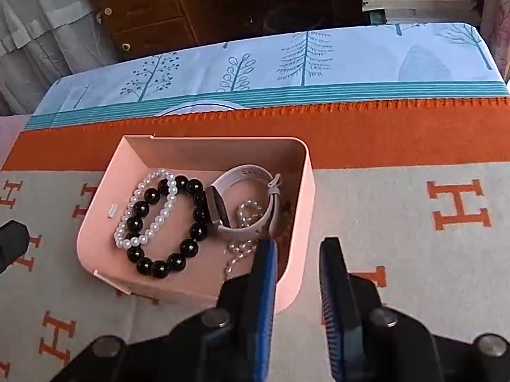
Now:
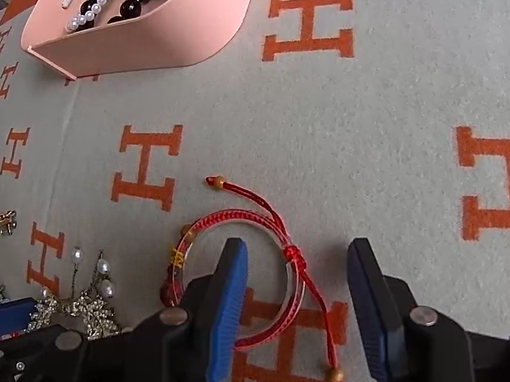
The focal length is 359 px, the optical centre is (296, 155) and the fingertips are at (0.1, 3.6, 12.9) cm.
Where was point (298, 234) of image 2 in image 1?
out of view
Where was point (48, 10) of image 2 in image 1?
[97, 220]
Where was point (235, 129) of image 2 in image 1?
[307, 376]
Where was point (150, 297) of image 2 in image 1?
out of view
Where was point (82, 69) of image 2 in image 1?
[138, 291]
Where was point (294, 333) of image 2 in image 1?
out of view
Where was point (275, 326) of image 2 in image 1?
out of view
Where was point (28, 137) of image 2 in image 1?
[76, 331]
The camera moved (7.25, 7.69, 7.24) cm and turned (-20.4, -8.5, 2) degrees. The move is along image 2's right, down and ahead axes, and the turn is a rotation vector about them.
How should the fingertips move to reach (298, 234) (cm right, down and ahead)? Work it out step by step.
Match in image 1: out of view, so can't triangulate
Depth ≈ 14.1 cm
Right of the camera = (x - centre x) * depth / focal length = (298 - 296) * 14.1 / 359 = 0.1 cm
Down from the camera = (y - centre y) * depth / focal length = (234 - 155) * 14.1 / 359 = 3.1 cm
From the fingertips = (right, down, depth) - fingertips = (0.1, 3.1, 14.1) - (0.1, 3.6, 12.9) = (0.0, -0.5, 1.2) cm
If I closed now, would that point be between the fingertips? maybe
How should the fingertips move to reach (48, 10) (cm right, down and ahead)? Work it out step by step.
Match in image 1: (97, 220)
Lens distortion: too large to triangulate
Depth ≈ 21.9 cm
Right of the camera ≈ -19.8 cm
Down from the camera ≈ -11.6 cm
From the fingertips = (right, down, depth) - fingertips = (-19.8, -11.6, 21.9) - (0.1, 3.6, 12.9) = (-19.9, -15.2, 9.0) cm
If I closed now, would that point be between the fingertips? no
